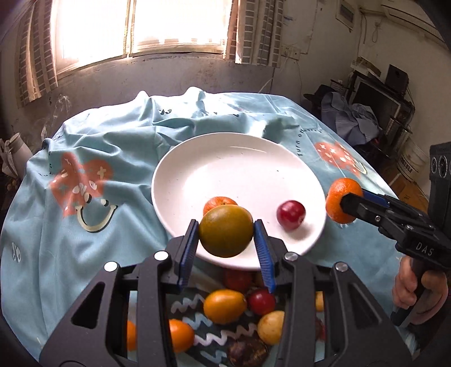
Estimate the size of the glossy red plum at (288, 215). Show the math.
Physical span ≈ 3.9 cm
Edges: (279, 224), (302, 204)
Span in pixels = √((302 − 279)² + (224 − 204)²) = 30 px
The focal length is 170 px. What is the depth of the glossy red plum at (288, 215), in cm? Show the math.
Depth = focal length × physical span ÷ span in pixels = 170 × 3.9 ÷ 30 = 22.1 cm
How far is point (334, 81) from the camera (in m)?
1.043
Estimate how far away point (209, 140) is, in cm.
31.3
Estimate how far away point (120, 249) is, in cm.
17.3
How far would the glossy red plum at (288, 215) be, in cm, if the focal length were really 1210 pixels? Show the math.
Depth = focal length × physical span ÷ span in pixels = 1210 × 3.9 ÷ 30 = 157.3 cm
